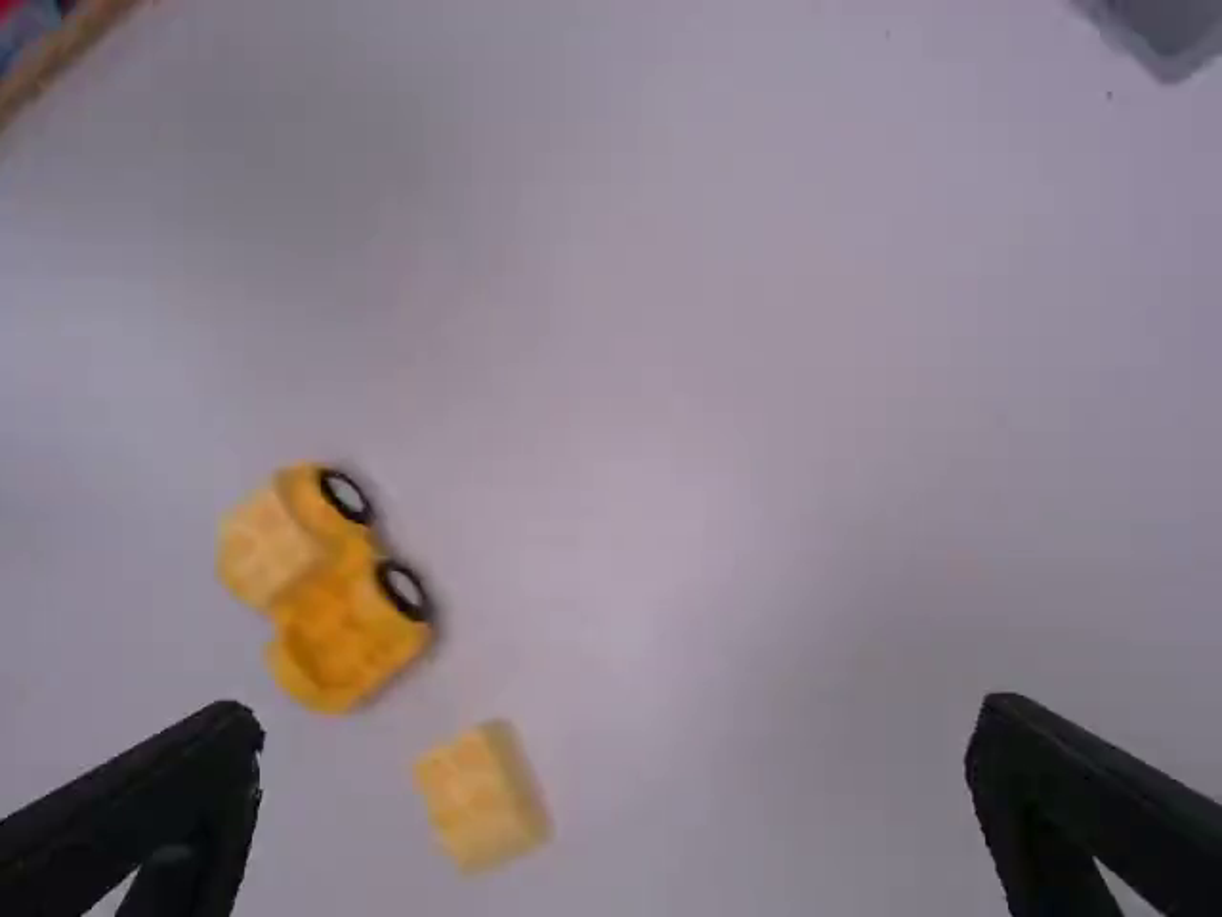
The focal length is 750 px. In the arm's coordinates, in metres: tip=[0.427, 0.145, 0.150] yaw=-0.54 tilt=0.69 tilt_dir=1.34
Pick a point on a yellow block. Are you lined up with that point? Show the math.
Yellow block: pixel (478, 788)
Where the gripper would land if lowered straight down: (747, 659)
Offset right in the picture ≈ -0.098 m
Offset up in the picture ≈ -0.045 m
Picture right, in the arm's axes = (cos(yaw), sin(yaw)) = (cos(-0.54), sin(-0.54)) = (0.858, -0.514)
Picture up, in the arm's axes = (-sin(yaw), cos(yaw)) = (0.514, 0.858)
Move = offset right * picture right + offset up * picture up = -0.098 * (0.858, -0.514) + (-0.045) * (0.514, 0.858) = (-0.107, 0.012) m
Goal = tip + move = (0.427, 0.145) + (-0.107, 0.012) = (0.320, 0.157) m
Length of the move = sqrt((-0.107)^2 + 0.012^2) = 0.108 m
Lined up (within 0.02 m)? 0.108 >= 0.02, so no
